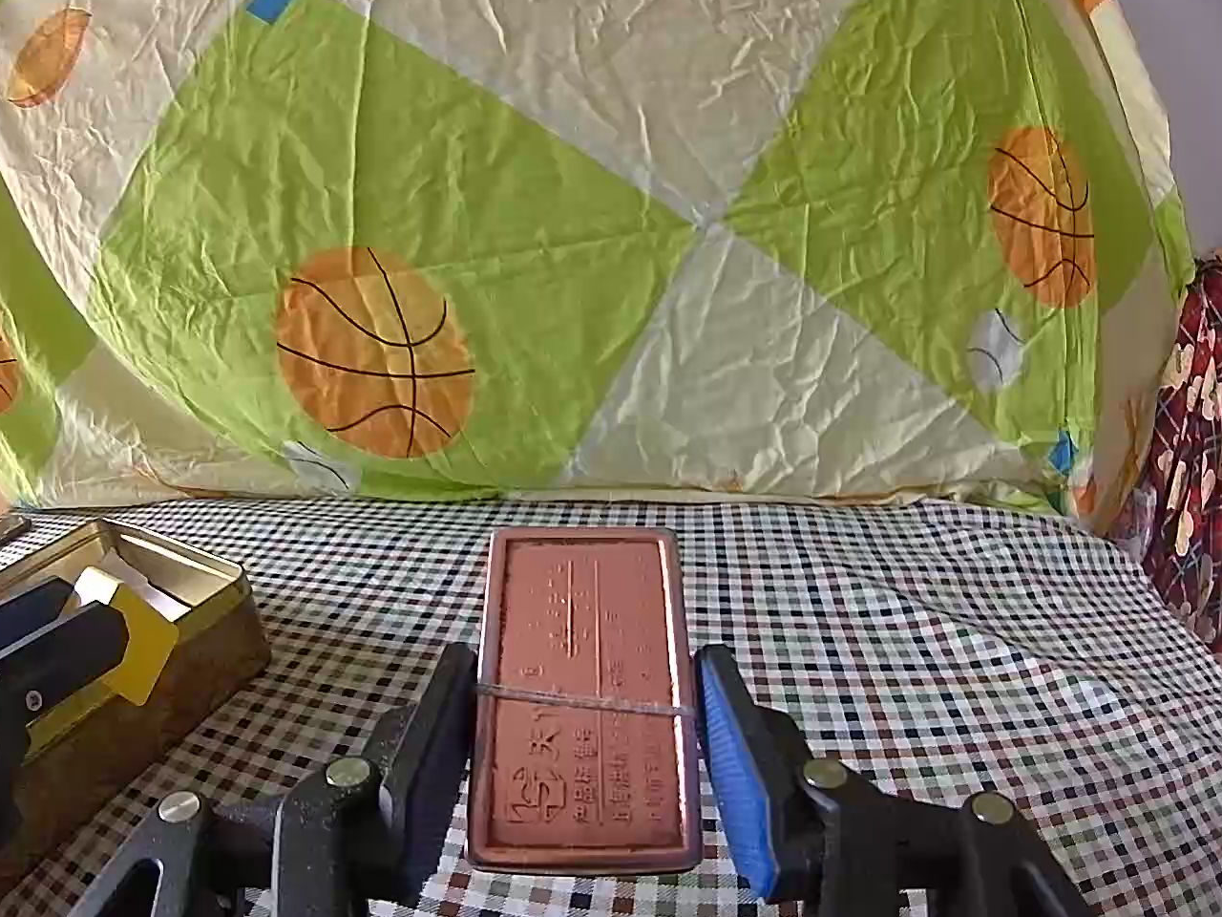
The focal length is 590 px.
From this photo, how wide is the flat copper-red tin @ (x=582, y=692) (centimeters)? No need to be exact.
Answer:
Roughly 4 centimeters.
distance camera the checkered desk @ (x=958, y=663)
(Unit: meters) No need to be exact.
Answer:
Roughly 0.26 meters.
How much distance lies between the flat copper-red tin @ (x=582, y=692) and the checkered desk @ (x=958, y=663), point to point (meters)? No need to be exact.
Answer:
Roughly 0.25 meters.
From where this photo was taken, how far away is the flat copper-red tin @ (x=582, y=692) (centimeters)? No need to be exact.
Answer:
Roughly 11 centimeters.
